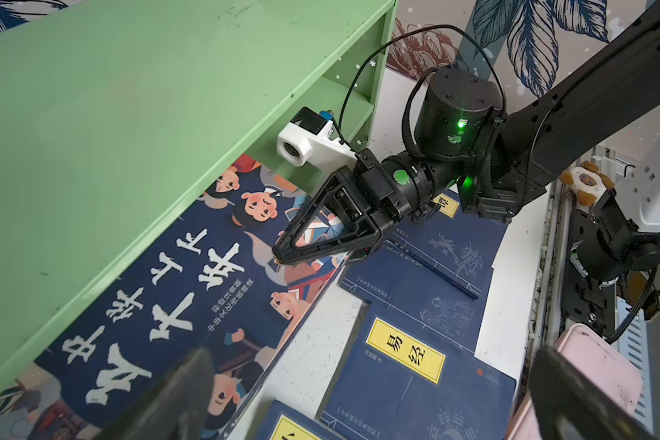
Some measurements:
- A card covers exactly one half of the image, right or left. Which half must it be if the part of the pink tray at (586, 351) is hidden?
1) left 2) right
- 2
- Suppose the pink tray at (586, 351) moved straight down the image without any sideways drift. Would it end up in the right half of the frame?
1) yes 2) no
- 1
